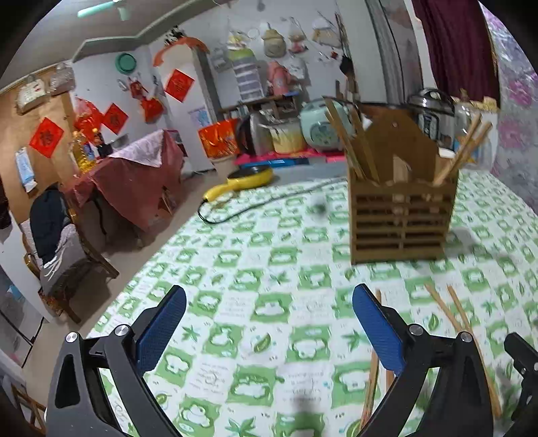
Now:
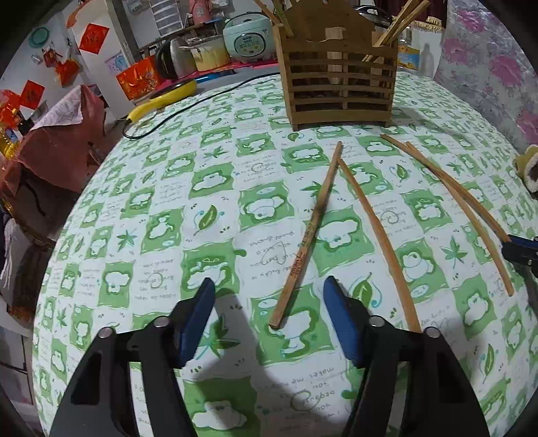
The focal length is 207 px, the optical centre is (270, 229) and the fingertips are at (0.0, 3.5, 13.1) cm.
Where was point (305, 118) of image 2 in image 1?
[364, 256]
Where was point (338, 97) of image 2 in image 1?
[395, 239]
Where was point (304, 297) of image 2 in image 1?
[314, 420]
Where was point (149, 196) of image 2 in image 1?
[216, 302]
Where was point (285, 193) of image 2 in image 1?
[328, 338]
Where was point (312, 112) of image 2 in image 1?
[371, 251]
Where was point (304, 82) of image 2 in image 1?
[367, 225]
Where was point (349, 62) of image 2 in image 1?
[410, 204]
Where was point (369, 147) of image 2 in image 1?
[413, 293]
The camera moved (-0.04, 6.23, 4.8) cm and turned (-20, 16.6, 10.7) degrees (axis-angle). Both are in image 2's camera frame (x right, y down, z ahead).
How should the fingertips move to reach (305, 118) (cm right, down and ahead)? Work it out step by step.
Same point in image 1: (364, 256)
Lens distortion: too large to triangulate
Depth by eye ≈ 22.5 cm
Right of the camera ≈ 4.4 cm
Down from the camera ≈ -13.6 cm
Offset = (right, down, depth) − fingertips = (4.4, -13.6, 22.5) − (0.0, 3.5, 13.1) = (4.4, -17.1, 9.4) cm
Is that point where the fingertips would close? no
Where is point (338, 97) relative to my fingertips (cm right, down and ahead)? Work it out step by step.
Same point in image 1: (395, 239)
Lens distortion: too large to triangulate
Depth by eye ≈ 20.3 cm
Right of the camera ≈ 8.2 cm
Down from the camera ≈ -15.8 cm
Offset = (right, down, depth) − fingertips = (8.2, -15.8, 20.3) − (0.0, 3.5, 13.1) = (8.2, -19.3, 7.2) cm
Is that point where the fingertips would close? no
